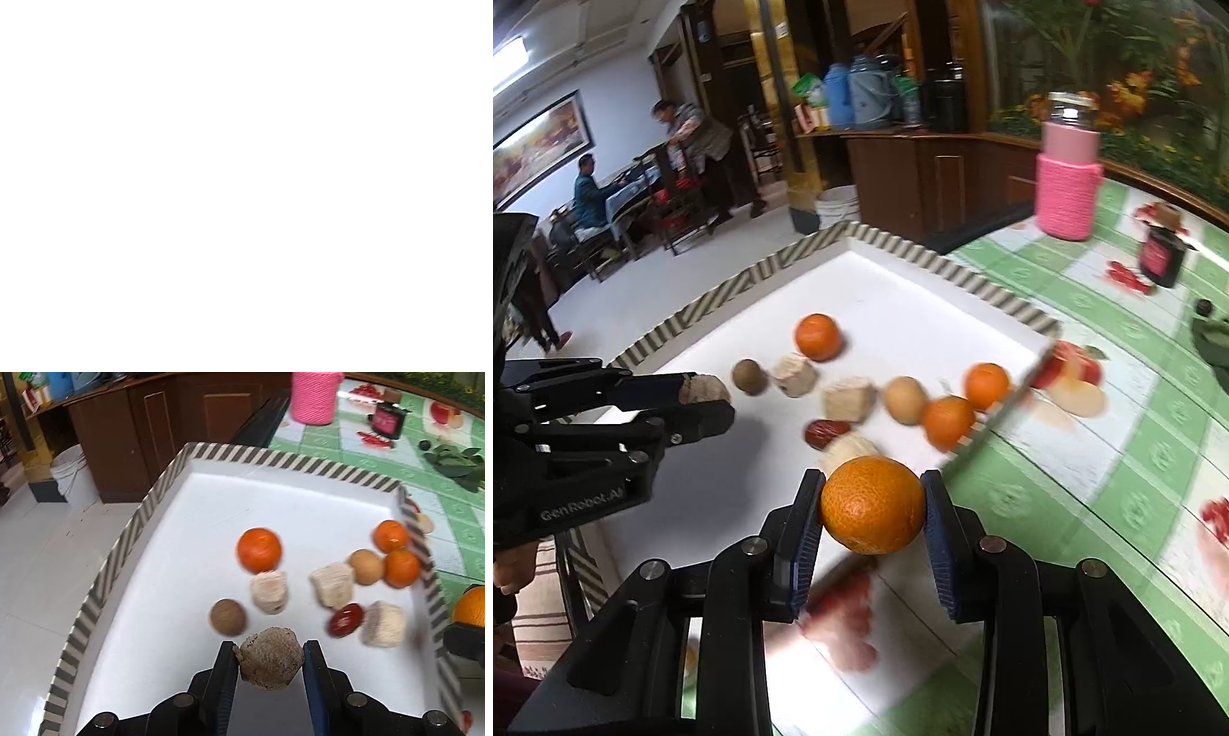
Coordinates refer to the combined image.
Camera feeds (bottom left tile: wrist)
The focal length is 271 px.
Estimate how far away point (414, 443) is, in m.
0.40
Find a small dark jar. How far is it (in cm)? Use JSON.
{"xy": [387, 419], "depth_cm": 36.9}
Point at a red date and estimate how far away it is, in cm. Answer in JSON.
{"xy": [344, 619], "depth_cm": 16.5}
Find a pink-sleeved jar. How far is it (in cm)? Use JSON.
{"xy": [315, 386], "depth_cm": 34.0}
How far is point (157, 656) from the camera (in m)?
0.15
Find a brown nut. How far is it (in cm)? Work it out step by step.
Location: (228, 616)
Edges: (209, 618), (247, 618)
Apparent size = 247 - 209 = 38 px
True size: about 2.3 cm
Distance from the camera = focal length * true size / apparent size = 271 * 2.3 / 38 = 16.4 cm
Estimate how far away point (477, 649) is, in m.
0.10
